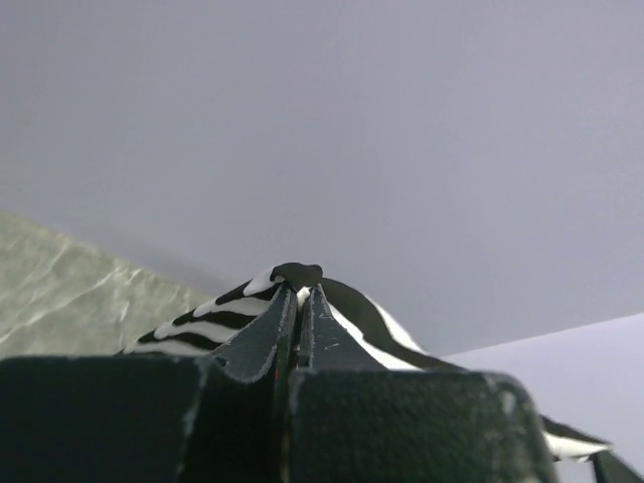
Say which is nearer to the lens: the spot at x=102, y=295 or the spot at x=629, y=167.
The spot at x=629, y=167
What's the z-distance of the spot at x=91, y=60 from the camera?
33.3 centimeters
What is the distance between the camera and the spot at x=607, y=239?
53.0 centimeters
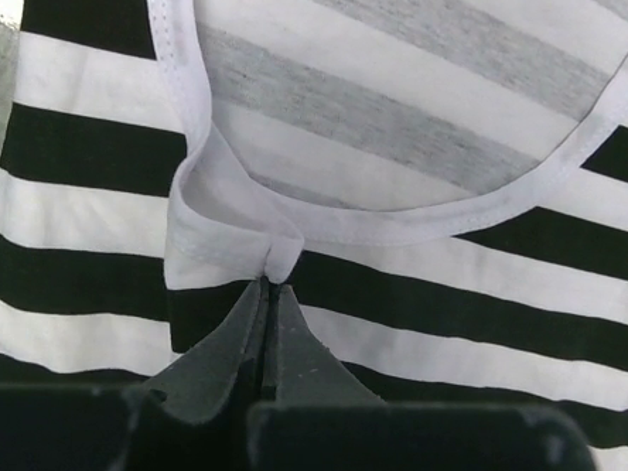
Say which is nearer to the lens: the spot at x=516, y=369 or the spot at x=253, y=91.
The spot at x=253, y=91
What's the z-distance of the spot at x=501, y=75 from the camera?
19.6 centimeters
What is the distance between the camera and the spot at x=3, y=228?
16.2 centimeters
